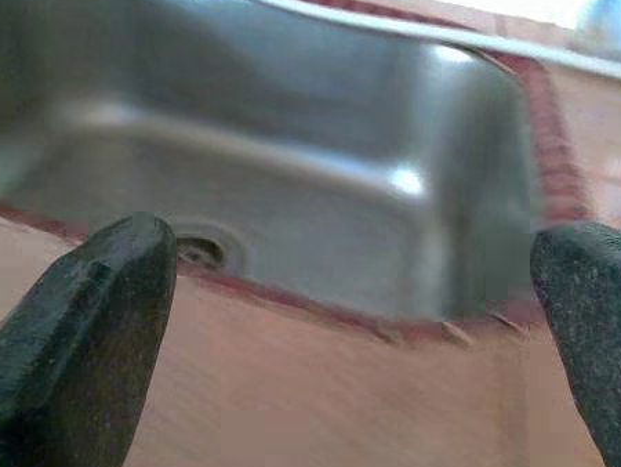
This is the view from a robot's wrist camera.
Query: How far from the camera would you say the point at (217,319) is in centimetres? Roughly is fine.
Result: 16 cm
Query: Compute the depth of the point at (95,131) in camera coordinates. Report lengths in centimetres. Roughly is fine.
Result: 50 cm
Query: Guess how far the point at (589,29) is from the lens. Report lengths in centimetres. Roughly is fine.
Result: 37 cm
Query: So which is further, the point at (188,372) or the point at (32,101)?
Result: the point at (32,101)
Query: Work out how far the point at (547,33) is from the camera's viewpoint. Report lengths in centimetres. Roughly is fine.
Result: 44 cm
